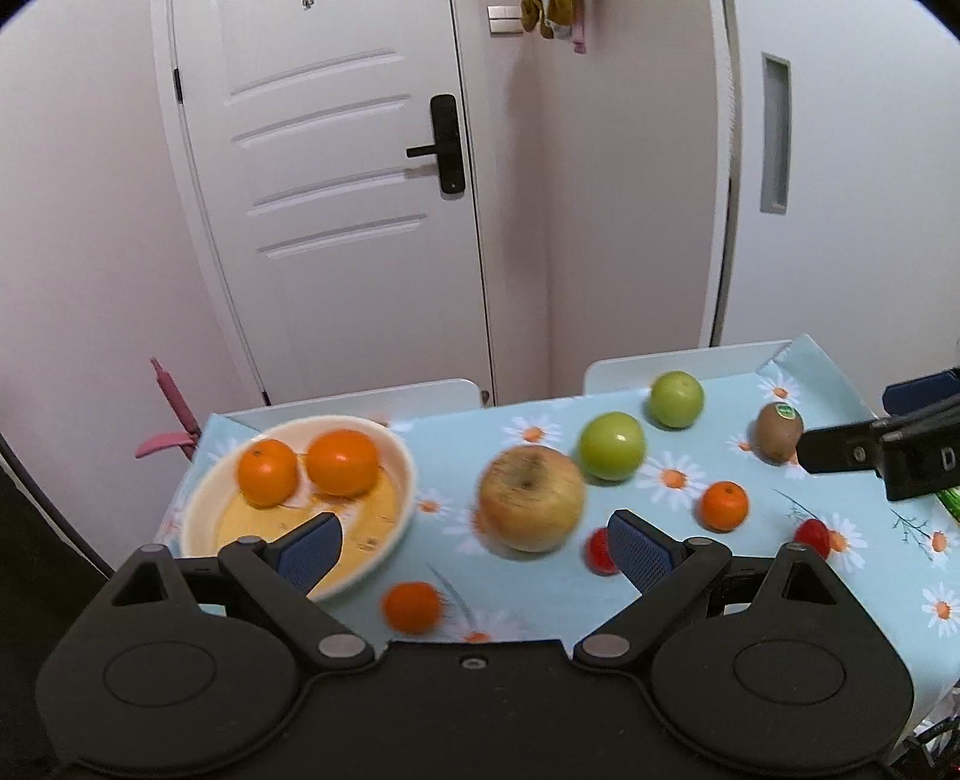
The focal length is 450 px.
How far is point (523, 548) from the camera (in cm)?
28.3
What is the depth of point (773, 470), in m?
0.33
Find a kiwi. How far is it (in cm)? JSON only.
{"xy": [779, 432], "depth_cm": 32.9}
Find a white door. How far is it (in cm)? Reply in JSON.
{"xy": [336, 198], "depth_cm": 106.8}
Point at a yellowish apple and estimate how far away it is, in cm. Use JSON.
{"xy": [531, 498], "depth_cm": 27.4}
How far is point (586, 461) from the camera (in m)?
0.34
